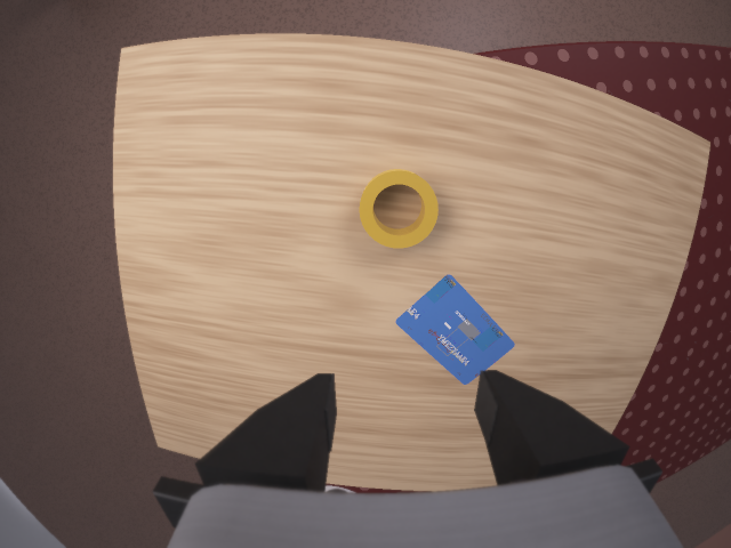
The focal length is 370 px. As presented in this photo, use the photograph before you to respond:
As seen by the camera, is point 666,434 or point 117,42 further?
point 117,42

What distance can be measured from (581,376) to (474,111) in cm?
24.3

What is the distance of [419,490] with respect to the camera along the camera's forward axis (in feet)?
1.10

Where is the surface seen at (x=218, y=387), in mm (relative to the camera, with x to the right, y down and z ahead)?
(-130, 101, 295)

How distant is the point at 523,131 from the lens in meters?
0.22

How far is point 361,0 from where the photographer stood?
0.83m

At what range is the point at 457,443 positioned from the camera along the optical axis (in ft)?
1.01

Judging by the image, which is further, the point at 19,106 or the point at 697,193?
the point at 19,106

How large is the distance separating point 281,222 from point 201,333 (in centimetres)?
11.9

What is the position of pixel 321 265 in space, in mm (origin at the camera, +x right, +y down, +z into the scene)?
(-31, -6, 254)

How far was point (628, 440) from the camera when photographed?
12.36 inches

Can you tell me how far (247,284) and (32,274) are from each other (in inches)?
65.36

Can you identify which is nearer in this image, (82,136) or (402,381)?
(402,381)

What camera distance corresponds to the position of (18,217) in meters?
1.06

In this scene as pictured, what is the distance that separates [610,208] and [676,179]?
0.258ft

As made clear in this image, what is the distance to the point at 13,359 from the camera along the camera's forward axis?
1.34 metres

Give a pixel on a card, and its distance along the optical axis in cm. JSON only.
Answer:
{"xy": [455, 330], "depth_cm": 26.7}

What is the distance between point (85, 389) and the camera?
1.35 m
